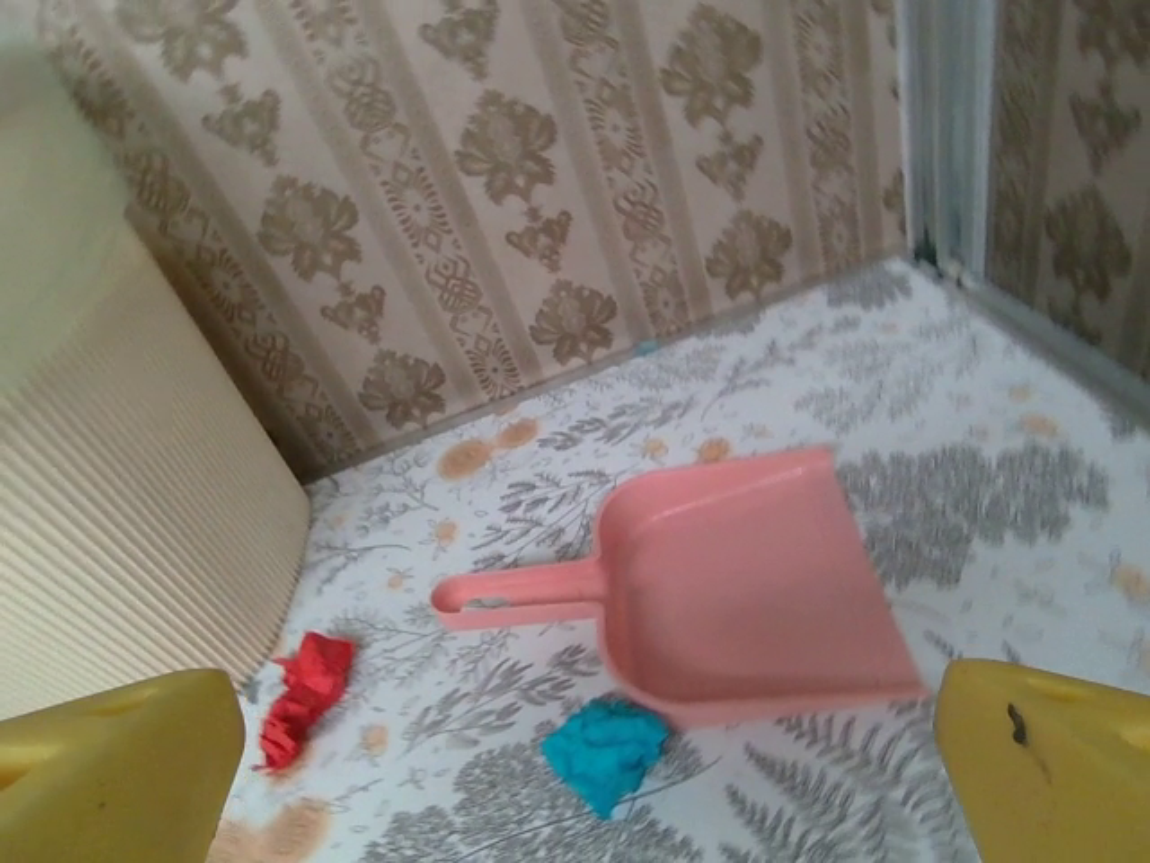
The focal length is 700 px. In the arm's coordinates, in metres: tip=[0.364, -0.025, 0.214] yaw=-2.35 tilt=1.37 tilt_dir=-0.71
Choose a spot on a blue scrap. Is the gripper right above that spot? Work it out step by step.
Blue scrap: pixel (606, 752)
Spot straight below the gripper: below the image
Gap right in the image ≈ -0.049 m
Gap up in the image ≈ 0.092 m
Image right, in the arm's axes = (cos(yaw), sin(yaw)) = (cos(-2.35), sin(-2.35)) = (-0.703, -0.711)
Image up, in the arm's axes = (-sin(yaw), cos(yaw)) = (0.711, -0.703)
Move = gap right · image right + gap up · image up = -0.049 · (-0.703, -0.711) + 0.092 · (0.711, -0.703) = (0.100, -0.030) m
New position = tip + move = (0.364, -0.025) + (0.100, -0.030) = (0.464, -0.055) m
Length of the move = √(0.100² + (-0.030)²) = 0.104 m
Lined up (within 0.02 m)? 0.104 ≥ 0.02, so no
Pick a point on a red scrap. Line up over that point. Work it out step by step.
Red scrap: pixel (309, 691)
Spot straight below the gripper: below the image
Gap right in the image ≈ -0.204 m
Gap up in the image ≈ 0.153 m
Image right, in the arm's axes = (cos(yaw), sin(yaw)) = (cos(-2.35), sin(-2.35)) = (-0.703, -0.711)
Image up, in the arm's axes = (-sin(yaw), cos(yaw)) = (0.711, -0.703)
Move = gap right · image right + gap up · image up = -0.204 · (-0.703, -0.711) + 0.153 · (0.711, -0.703) = (0.252, 0.037) m
New position = tip + move = (0.364, -0.025) + (0.252, 0.037) = (0.616, 0.012) m
Length of the move = √(0.252² + 0.037²) = 0.255 m
Lined up before the move (within 0.02 m)? 0.255 ≥ 0.02, so no
